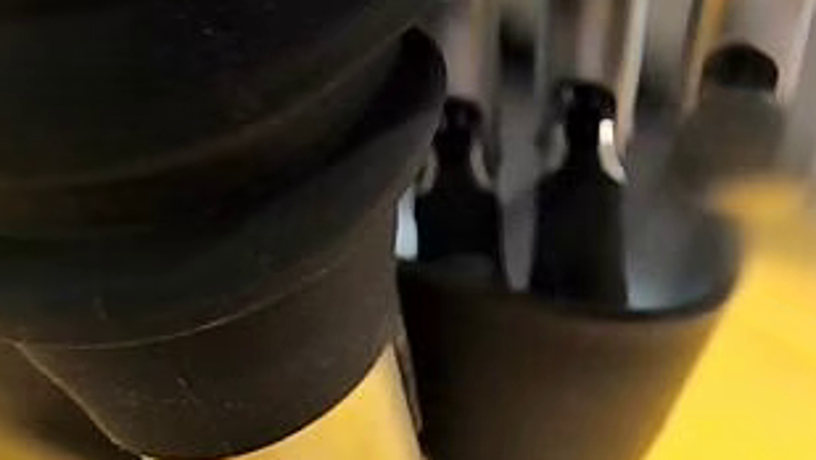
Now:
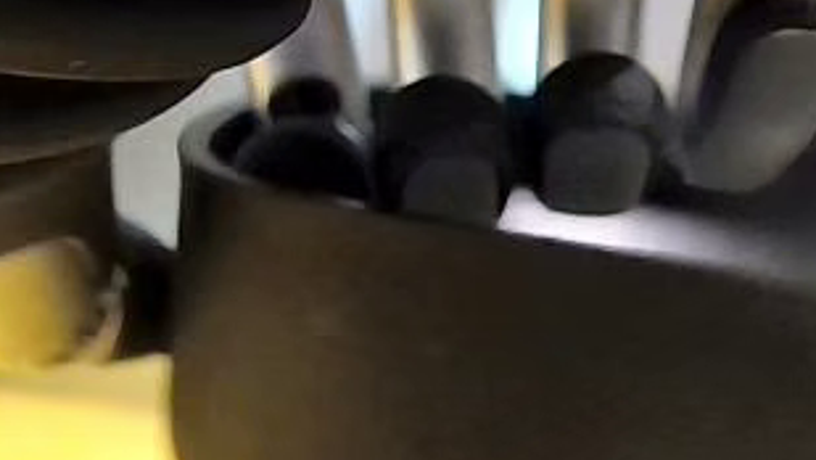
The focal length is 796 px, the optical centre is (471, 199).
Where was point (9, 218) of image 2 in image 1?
on the gripper
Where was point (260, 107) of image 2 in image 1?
on the gripper
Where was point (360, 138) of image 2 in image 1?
on the gripper
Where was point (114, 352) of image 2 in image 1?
on the gripper
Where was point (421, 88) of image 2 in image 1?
on the gripper
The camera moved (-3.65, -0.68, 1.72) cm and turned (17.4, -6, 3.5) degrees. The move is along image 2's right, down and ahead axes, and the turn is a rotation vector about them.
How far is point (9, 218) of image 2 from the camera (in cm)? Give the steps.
Match in image 1: it moves with the camera, so can't triangulate
Estimated depth ≈ 8.3 cm
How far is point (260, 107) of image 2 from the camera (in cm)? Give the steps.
Match in image 1: it moves with the camera, so can't triangulate
Estimated depth ≈ 11.5 cm
